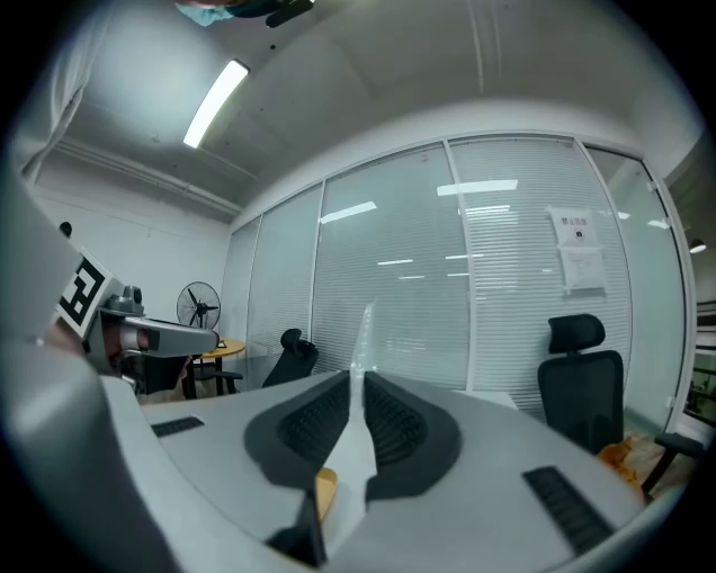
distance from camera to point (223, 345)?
Estimated at 1.274 metres.
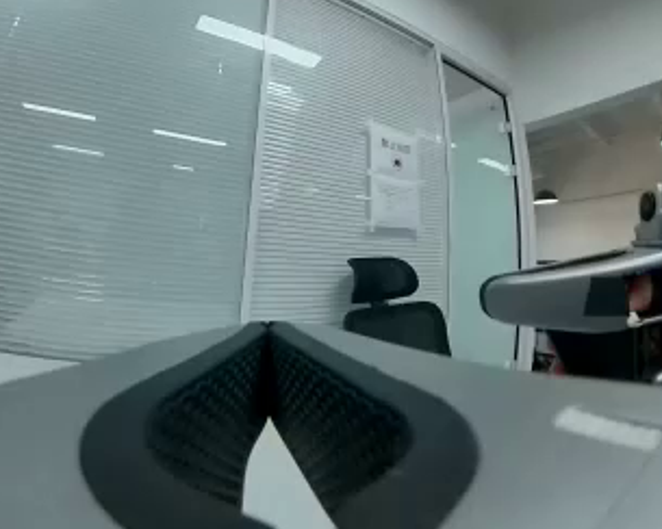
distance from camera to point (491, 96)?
Estimated at 2.268 metres.
